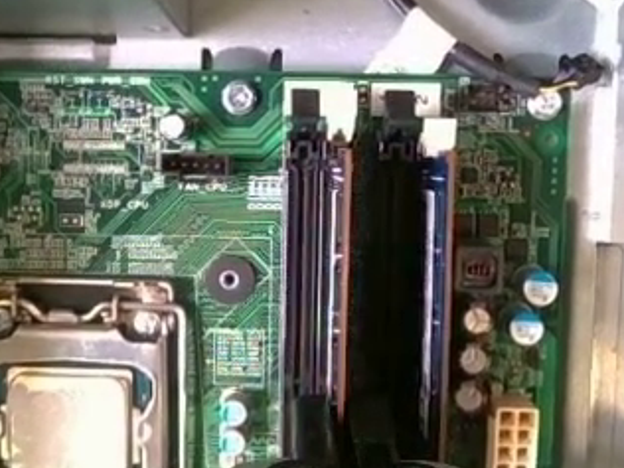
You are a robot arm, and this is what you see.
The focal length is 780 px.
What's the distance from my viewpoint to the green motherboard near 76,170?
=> 7.3 inches
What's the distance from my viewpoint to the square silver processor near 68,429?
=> 7.3 inches
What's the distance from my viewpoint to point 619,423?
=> 8.4 inches
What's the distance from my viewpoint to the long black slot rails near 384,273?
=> 6.5 inches
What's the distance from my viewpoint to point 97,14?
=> 6.4 inches
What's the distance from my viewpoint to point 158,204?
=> 7.3 inches
